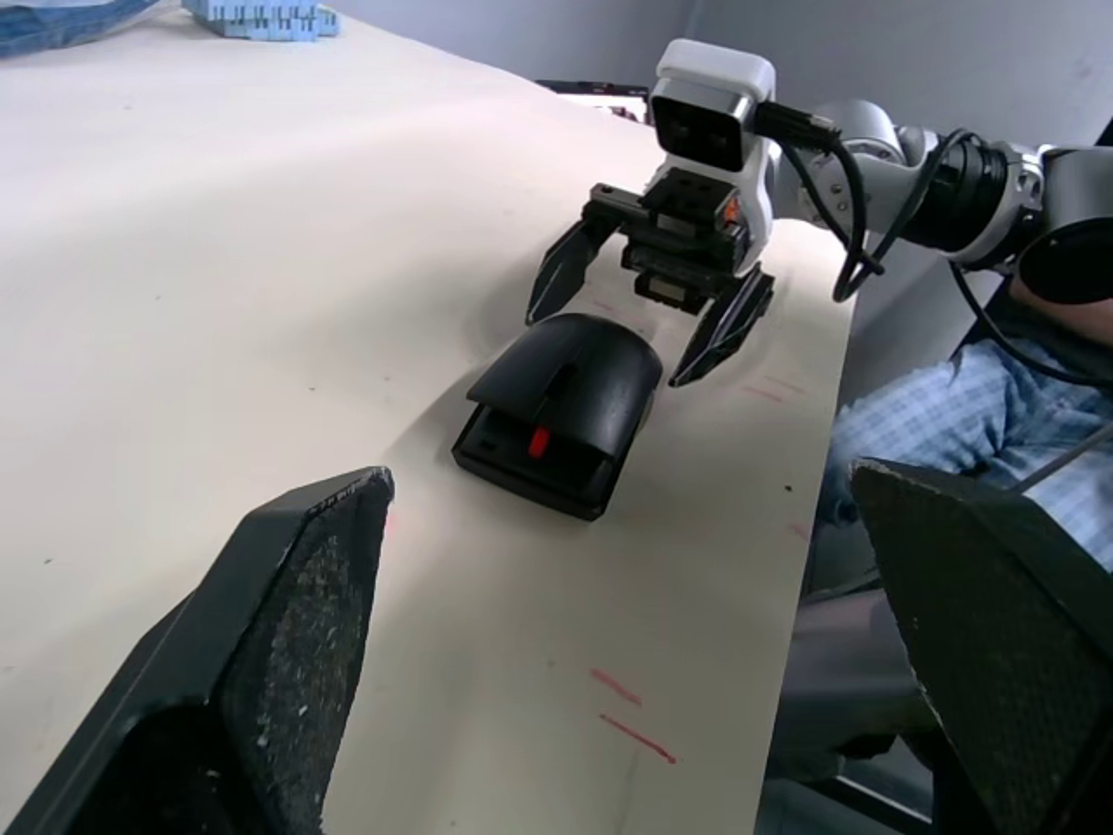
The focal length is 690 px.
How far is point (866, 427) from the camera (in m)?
0.933
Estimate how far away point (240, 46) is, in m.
0.661
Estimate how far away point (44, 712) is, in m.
0.150
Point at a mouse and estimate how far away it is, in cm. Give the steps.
Pixel: (566, 399)
Edges: (484, 372), (634, 438)
Size in pixels = √((634 − 484)² + (438 − 372)²) = 164 px
Real size ≈ 5.9 cm
Depth = focal length × real size / size in pixels = 690 × 5.9 / 164 = 24.8 cm
